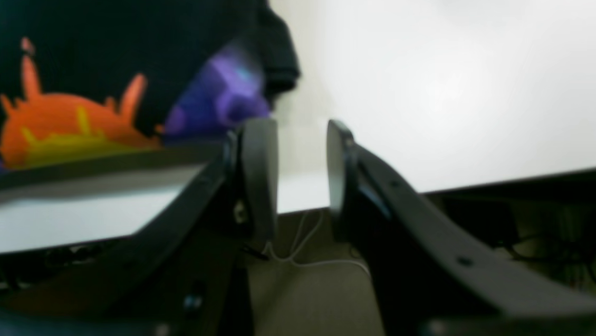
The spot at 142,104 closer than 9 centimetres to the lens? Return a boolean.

false

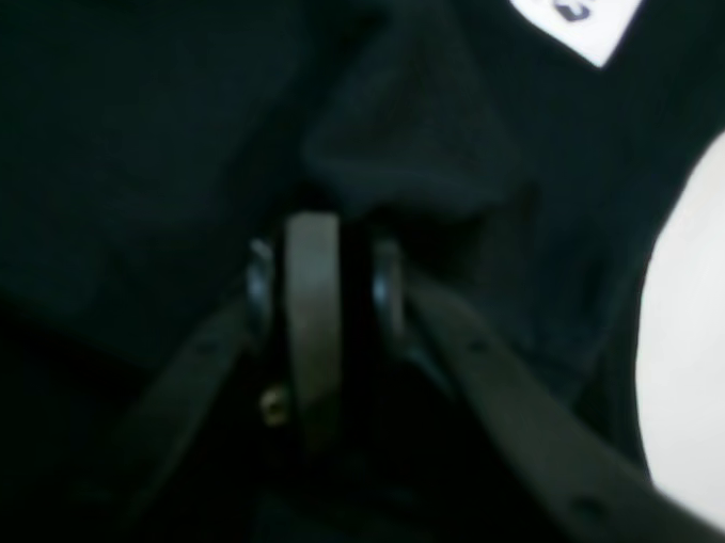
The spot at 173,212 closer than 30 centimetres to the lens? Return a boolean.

true

